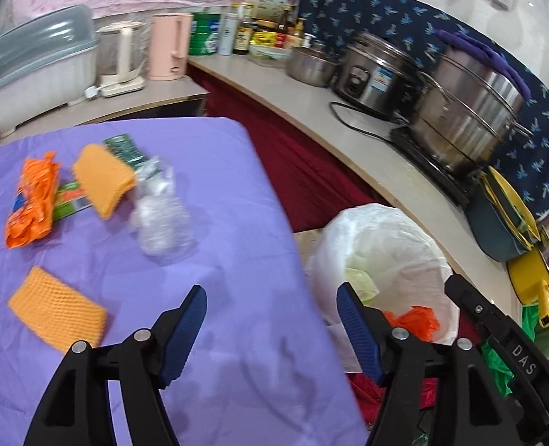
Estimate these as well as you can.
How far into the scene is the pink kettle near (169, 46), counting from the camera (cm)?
54.0 centimetres

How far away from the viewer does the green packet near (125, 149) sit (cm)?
26.7 centimetres

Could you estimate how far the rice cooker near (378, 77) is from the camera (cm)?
57.7 centimetres

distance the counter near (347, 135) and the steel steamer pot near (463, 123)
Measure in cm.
29.6 centimetres

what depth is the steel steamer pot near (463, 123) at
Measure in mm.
383 millimetres

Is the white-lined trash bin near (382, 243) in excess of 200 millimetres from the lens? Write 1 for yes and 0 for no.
1

